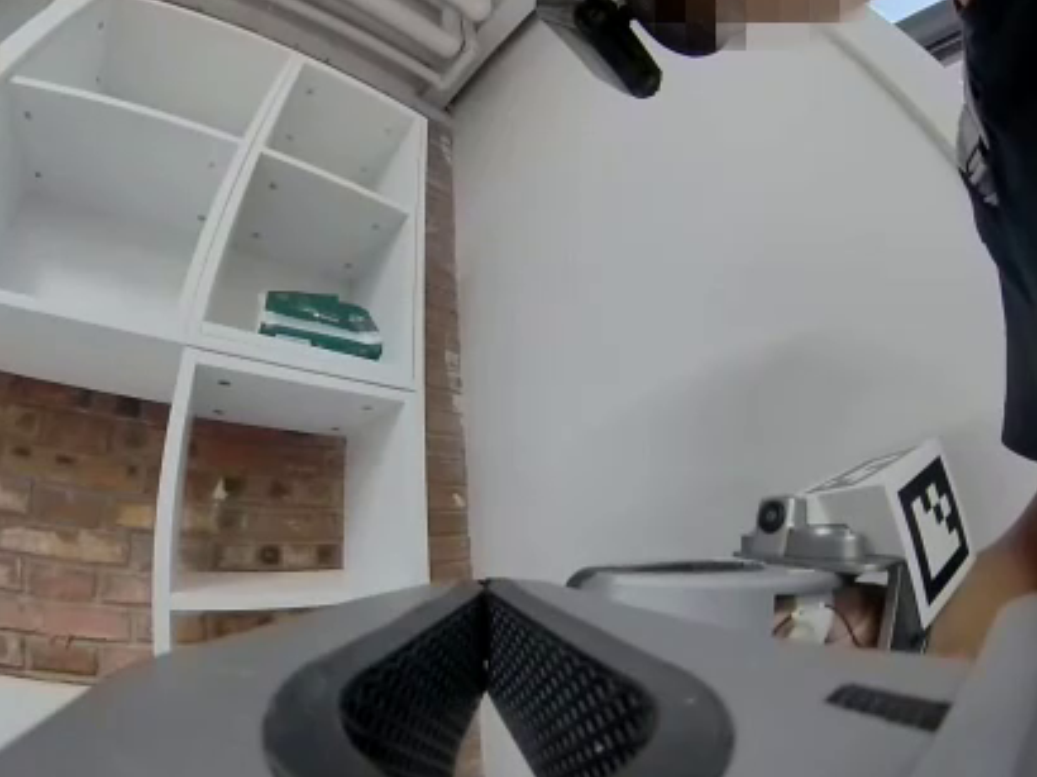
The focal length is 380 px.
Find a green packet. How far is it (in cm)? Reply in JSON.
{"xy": [319, 325], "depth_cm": 47.7}
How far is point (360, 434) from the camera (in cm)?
61.4
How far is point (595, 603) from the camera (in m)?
0.090
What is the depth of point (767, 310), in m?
0.482
